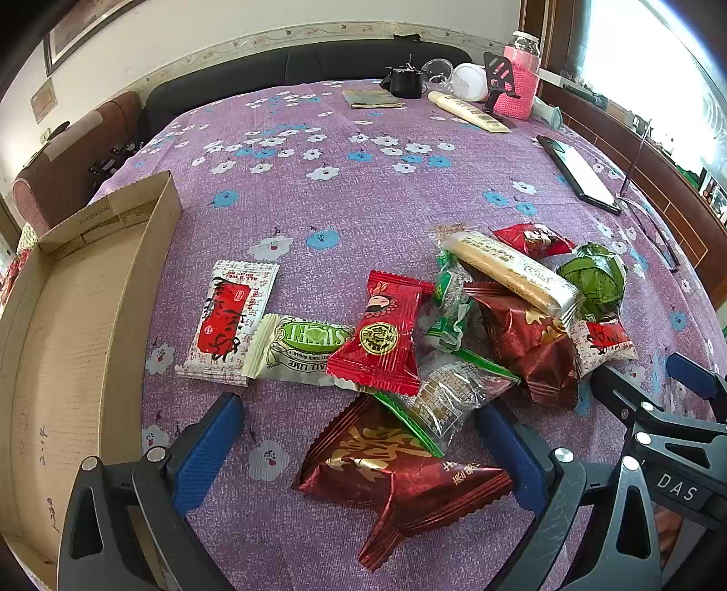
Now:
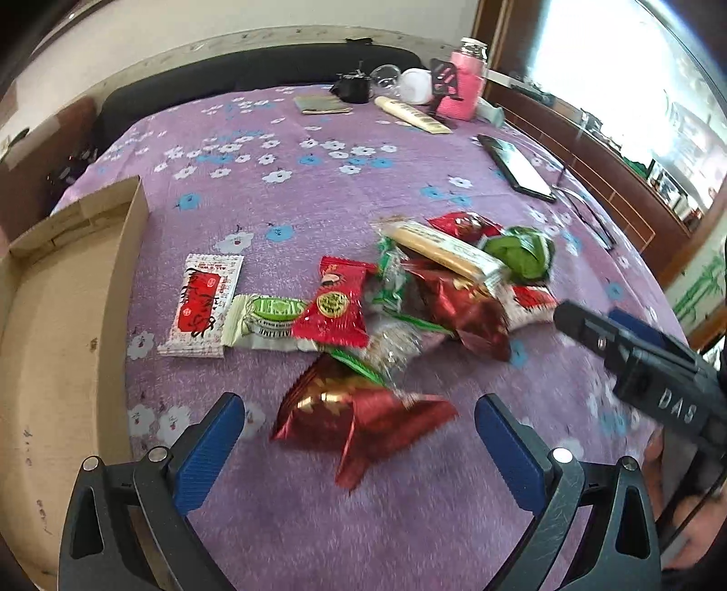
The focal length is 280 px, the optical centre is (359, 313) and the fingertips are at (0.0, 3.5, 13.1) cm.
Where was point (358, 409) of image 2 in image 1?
[397, 481]
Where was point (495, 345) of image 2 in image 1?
[563, 393]
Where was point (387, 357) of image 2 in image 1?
[440, 409]
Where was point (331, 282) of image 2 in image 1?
[379, 308]
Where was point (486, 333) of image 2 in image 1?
[556, 379]
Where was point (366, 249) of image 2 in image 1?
[422, 262]
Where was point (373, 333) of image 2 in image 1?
[425, 377]
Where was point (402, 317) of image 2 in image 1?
[461, 352]
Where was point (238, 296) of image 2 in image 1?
[269, 315]
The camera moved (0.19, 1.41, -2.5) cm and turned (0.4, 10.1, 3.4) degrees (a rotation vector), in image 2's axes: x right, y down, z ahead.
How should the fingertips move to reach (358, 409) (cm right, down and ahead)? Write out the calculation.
Match in image 1: (397, 481)
Lens distortion: too large to triangulate
Estimated depth: about 9.1 cm
Right of the camera = (x - centre x) * depth / focal length = (358 - 359) * 9.1 / 280 = 0.0 cm
Down from the camera = (y - centre y) * depth / focal length = (409 - 313) * 9.1 / 280 = 3.1 cm
Offset = (right, down, depth) - fingertips = (0.0, 3.1, 9.1) - (0.0, 3.5, 13.1) = (0.0, -0.4, -4.0) cm
Would the fingertips close on that exact spot? maybe
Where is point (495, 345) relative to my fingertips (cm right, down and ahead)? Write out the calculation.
Match in image 1: (563, 393)
Lens distortion: too large to triangulate
Estimated depth: about 13.4 cm
Right of the camera: about 7.2 cm
Down from the camera: about 1.7 cm
Offset = (right, down, depth) - fingertips = (7.2, 1.7, 13.4) - (0.0, 3.5, 13.1) = (7.2, -1.8, 0.3) cm
Would the fingertips close on that exact spot? no
